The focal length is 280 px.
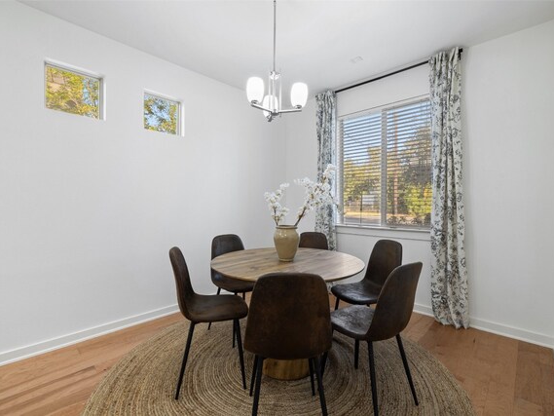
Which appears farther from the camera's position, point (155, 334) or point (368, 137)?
point (368, 137)

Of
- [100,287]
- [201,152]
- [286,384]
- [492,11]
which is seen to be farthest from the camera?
[201,152]

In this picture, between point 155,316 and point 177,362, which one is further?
point 155,316

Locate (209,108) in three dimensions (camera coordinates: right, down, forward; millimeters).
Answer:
(-837, -1239, 3553)

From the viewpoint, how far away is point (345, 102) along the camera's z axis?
12.7 ft

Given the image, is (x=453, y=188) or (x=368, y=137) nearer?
(x=453, y=188)

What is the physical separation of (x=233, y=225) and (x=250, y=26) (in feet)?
7.47

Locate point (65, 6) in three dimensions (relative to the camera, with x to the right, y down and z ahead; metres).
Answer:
(-1.68, -1.60, 2.27)

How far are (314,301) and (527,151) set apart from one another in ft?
8.23

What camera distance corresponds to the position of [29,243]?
7.54 feet

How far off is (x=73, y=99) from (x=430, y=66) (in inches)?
137

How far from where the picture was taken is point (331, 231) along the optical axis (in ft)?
12.7

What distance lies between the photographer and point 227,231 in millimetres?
3746

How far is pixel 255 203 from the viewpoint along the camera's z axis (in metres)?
4.08

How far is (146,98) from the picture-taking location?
306 cm

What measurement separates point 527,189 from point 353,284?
1754 mm

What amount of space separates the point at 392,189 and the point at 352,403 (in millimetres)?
2421

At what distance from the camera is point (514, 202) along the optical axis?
101 inches

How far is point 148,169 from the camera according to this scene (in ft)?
9.87

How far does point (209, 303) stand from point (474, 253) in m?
2.54

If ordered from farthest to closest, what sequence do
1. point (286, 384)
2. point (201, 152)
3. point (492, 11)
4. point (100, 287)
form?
1. point (201, 152)
2. point (100, 287)
3. point (492, 11)
4. point (286, 384)

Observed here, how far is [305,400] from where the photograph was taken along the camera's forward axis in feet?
5.71

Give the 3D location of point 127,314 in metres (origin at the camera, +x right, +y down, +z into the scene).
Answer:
(-1.51, 1.07, 2.87)
